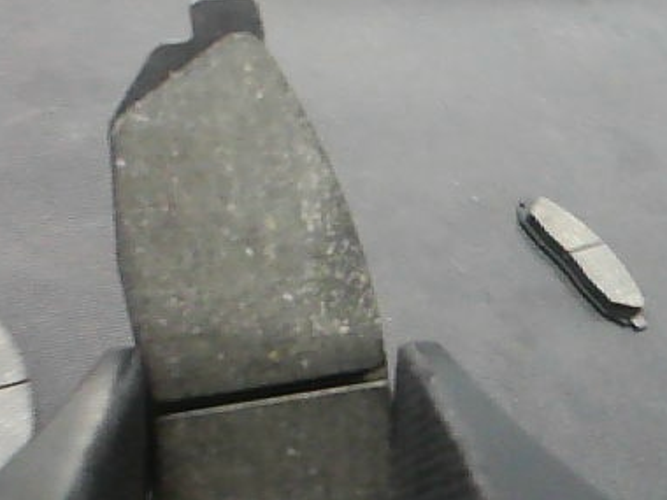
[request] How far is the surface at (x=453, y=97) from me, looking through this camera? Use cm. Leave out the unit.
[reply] 70.8
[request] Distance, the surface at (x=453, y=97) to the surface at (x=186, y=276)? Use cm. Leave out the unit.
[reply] 61.1
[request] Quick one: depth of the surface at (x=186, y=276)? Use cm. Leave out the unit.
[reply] 12.3
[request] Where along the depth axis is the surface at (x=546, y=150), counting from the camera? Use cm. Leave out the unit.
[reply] 68.5
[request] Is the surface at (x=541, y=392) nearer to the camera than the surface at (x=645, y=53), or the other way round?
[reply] surface at (x=541, y=392)
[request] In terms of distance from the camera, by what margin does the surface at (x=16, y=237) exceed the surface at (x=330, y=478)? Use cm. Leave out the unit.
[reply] 36.7
